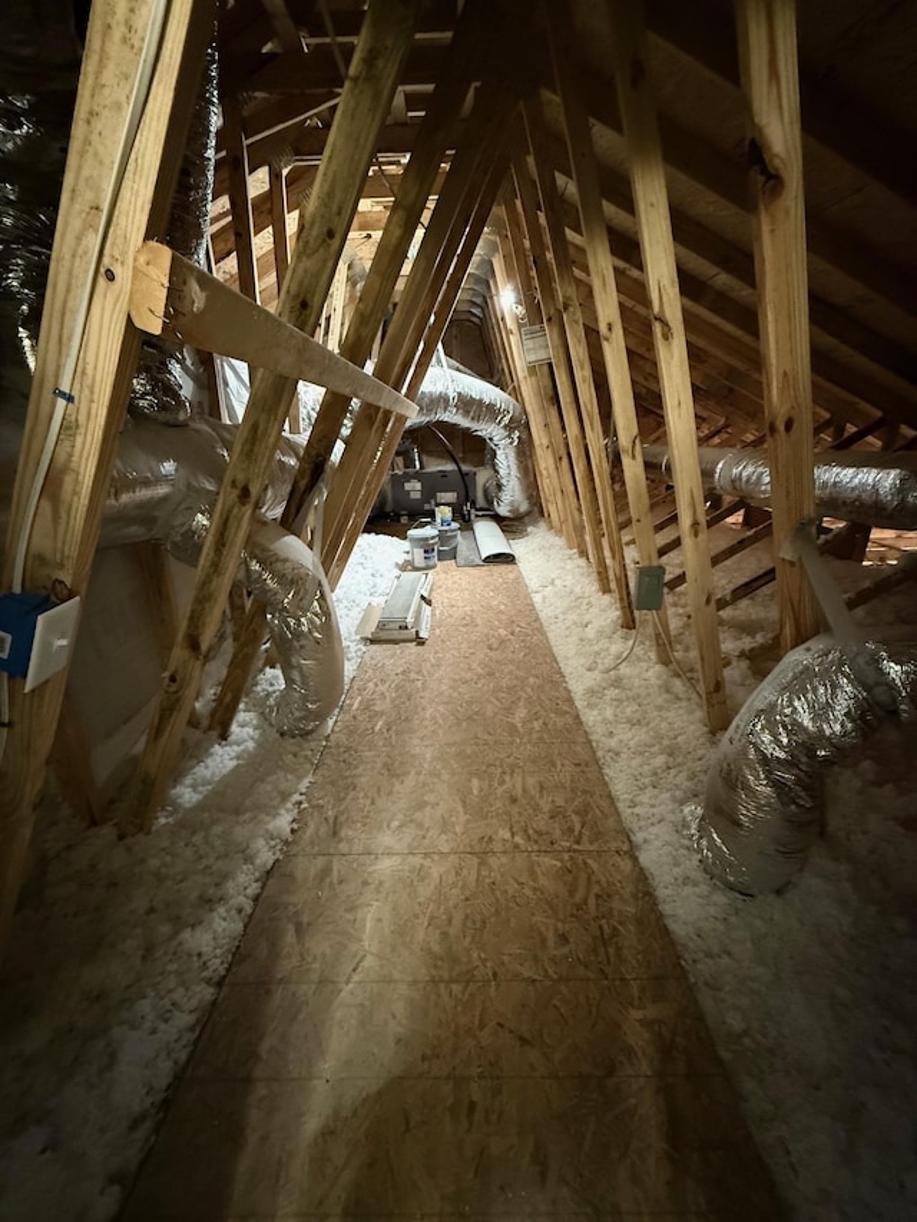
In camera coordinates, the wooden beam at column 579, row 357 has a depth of 8.0 feet.
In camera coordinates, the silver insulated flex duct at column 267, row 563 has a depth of 5.7 feet.
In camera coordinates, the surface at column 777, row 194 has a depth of 3.9 feet.
